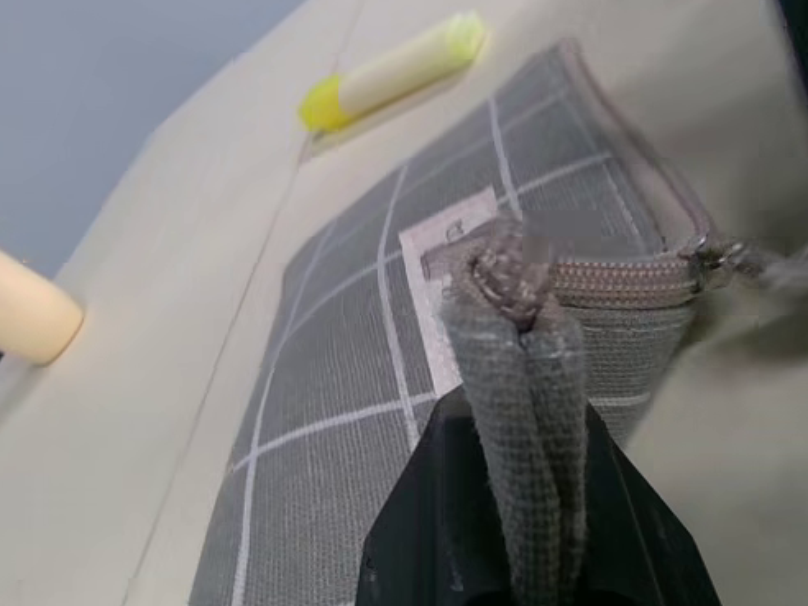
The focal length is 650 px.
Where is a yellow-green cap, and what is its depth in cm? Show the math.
Position in the image: (321, 112)
Opposite edges: (317, 84), (329, 130)
Apparent size = √((329 − 317)² + (130 − 84)²) = 48 px
Actual size ≈ 2.5 cm
Distance = focal length × actual size / apparent size = 650 × 2.5 / 48 = 33.9 cm
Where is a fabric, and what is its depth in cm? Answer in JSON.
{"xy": [339, 408], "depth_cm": 14.6}
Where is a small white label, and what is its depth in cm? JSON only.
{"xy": [431, 243], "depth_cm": 16.3}
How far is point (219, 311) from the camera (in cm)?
30.3
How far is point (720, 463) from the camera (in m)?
0.108
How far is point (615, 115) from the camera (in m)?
0.167
